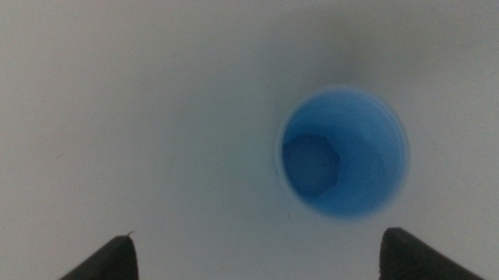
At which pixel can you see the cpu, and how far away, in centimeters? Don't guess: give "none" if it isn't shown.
none
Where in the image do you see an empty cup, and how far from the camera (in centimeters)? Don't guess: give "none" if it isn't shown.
x=344, y=151, 27.2 cm
